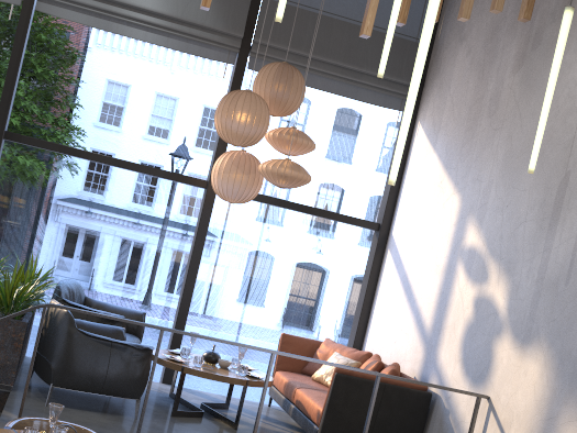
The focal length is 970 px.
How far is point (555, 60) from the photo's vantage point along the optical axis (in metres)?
5.89

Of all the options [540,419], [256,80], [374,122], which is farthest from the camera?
[374,122]

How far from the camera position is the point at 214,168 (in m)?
8.62

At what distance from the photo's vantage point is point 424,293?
8561mm

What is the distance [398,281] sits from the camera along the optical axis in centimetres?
932

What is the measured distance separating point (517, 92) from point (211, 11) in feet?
10.8

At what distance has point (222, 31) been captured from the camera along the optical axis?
9533 millimetres

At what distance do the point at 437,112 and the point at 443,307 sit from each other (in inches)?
86.5

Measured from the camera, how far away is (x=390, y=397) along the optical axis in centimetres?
763

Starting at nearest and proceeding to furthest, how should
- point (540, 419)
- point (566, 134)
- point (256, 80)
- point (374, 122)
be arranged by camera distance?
point (540, 419)
point (566, 134)
point (256, 80)
point (374, 122)

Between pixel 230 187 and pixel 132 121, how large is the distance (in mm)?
18352

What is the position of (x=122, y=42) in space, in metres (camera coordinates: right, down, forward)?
(-4.41, -4.62, 26.22)

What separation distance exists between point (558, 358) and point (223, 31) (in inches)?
196

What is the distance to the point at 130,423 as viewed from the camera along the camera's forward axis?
285 inches

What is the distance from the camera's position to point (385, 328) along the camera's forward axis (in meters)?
9.36

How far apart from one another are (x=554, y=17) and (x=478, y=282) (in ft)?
6.79

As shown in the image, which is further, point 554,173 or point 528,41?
point 528,41

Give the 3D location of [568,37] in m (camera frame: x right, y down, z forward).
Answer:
(2.00, -1.27, 7.04)

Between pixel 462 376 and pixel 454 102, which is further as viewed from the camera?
pixel 454 102

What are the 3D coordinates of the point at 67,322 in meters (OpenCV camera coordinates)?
(-1.65, 0.79, 7.25)

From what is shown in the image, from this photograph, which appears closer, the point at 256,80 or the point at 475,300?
the point at 475,300

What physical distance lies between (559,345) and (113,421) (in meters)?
3.28

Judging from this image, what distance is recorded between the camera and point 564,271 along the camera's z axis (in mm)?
6248
